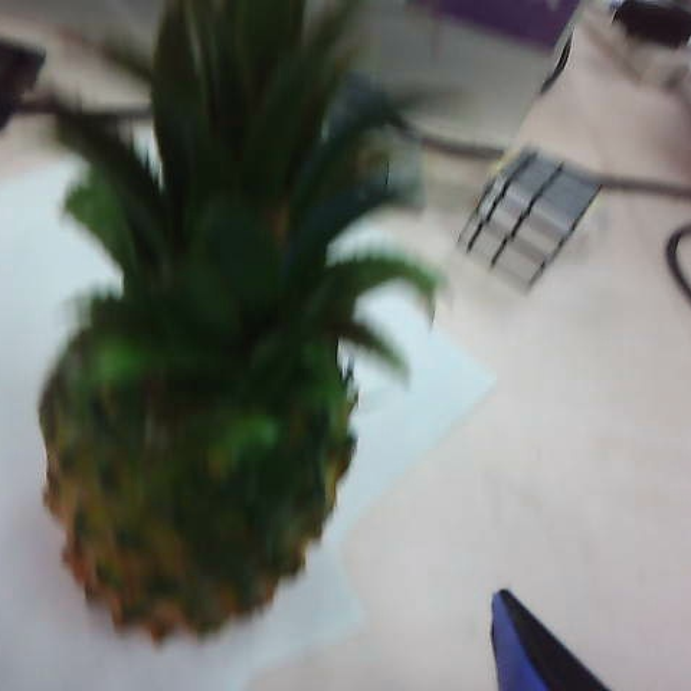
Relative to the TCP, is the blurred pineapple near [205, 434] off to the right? no
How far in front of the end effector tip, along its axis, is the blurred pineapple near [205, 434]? About 0.064 m along the axis.
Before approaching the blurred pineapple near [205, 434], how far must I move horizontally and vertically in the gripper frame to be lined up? Shift 0.015 m to the left and 0.022 m down.
